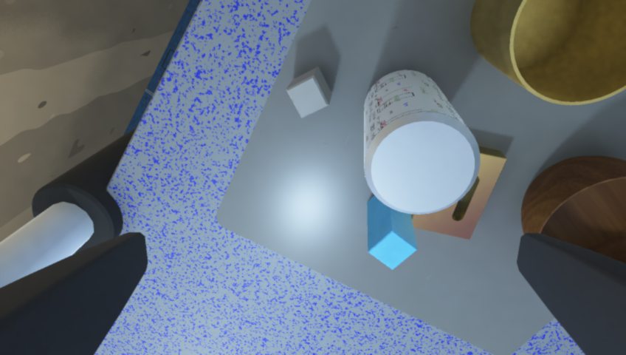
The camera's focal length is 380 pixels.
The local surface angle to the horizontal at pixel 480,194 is 0 deg.
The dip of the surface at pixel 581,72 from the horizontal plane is 89 deg.
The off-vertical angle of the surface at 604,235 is 90 deg.
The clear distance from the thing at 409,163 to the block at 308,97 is 3cm.
